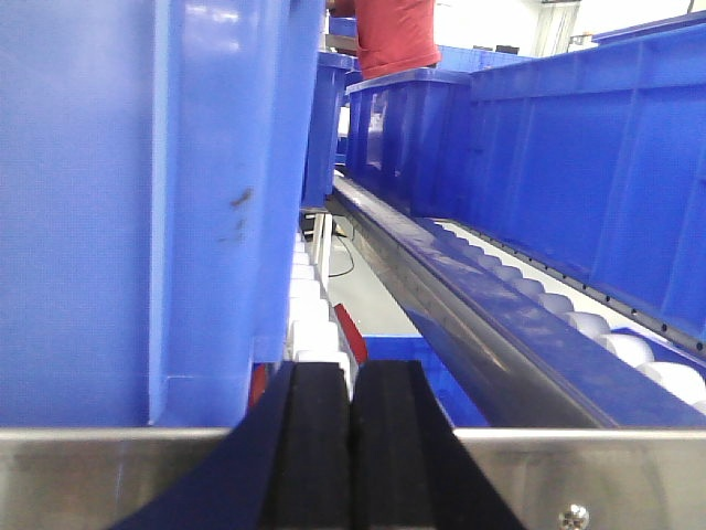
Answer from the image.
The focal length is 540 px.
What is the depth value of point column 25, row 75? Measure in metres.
0.144 metres.
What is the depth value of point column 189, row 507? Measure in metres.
0.067 metres.
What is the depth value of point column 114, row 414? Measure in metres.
0.184 metres.
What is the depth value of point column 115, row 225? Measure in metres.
0.160 metres.
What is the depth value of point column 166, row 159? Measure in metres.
0.154 metres.
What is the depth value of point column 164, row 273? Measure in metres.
0.167 metres.
